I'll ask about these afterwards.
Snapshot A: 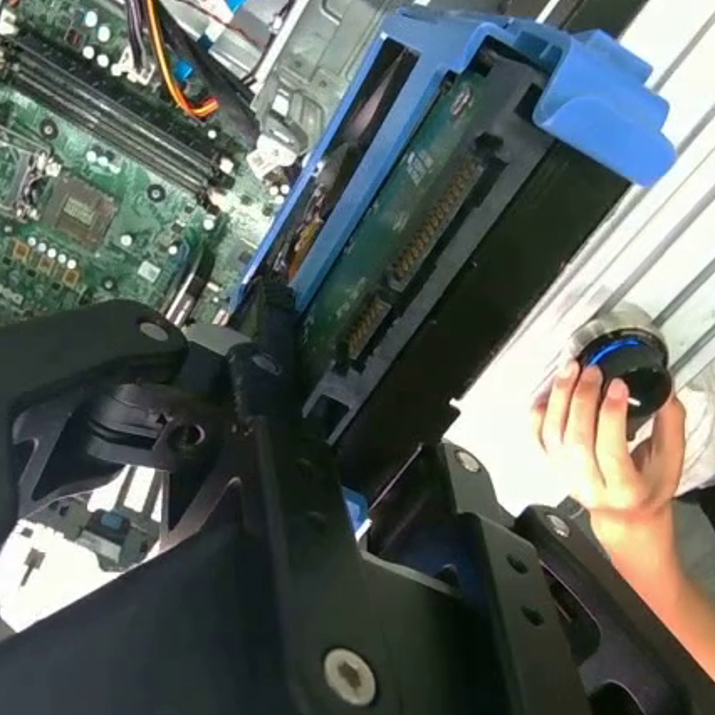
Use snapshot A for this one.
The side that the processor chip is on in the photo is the left.
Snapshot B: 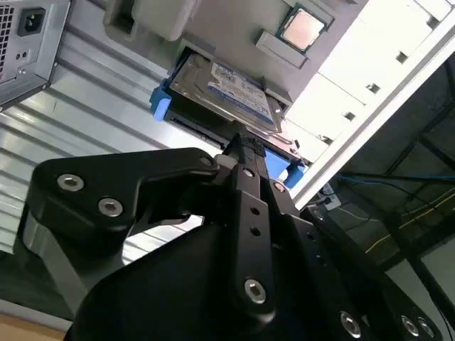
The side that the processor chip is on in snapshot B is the right.
